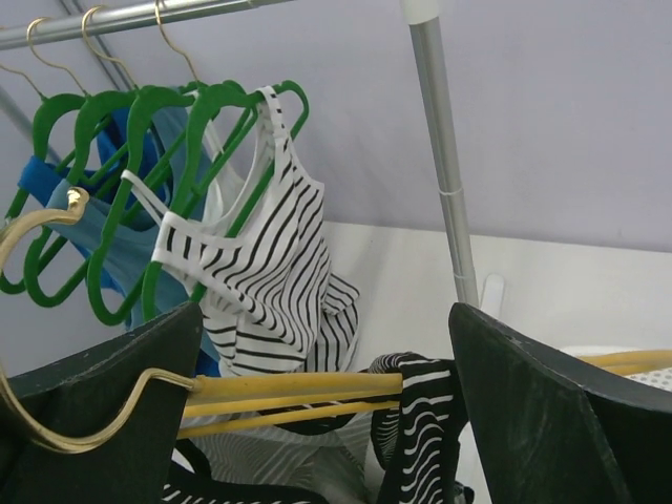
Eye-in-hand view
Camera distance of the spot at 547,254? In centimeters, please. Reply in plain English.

The estimated depth of the spot at 547,254 from the camera is 74.8 cm.

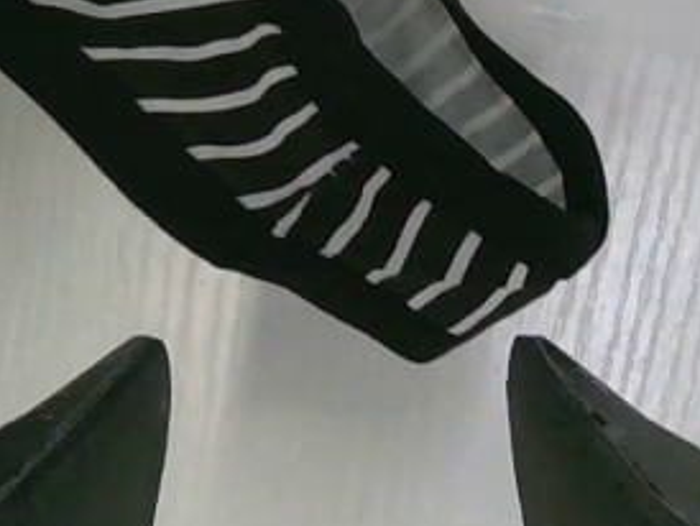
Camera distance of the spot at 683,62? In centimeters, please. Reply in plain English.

The estimated depth of the spot at 683,62 from the camera is 20.8 cm.

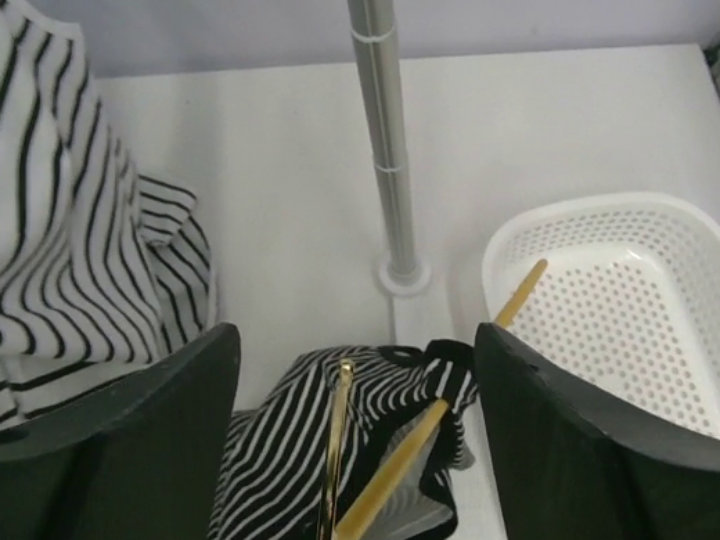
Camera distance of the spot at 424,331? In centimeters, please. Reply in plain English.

The estimated depth of the spot at 424,331 from the camera is 56.0 cm.

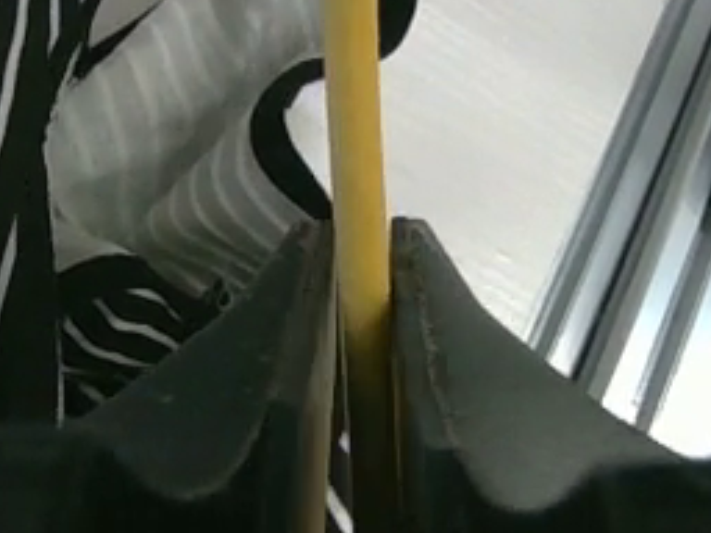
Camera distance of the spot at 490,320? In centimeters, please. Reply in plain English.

The estimated depth of the spot at 490,320 from the camera is 10.8 cm.

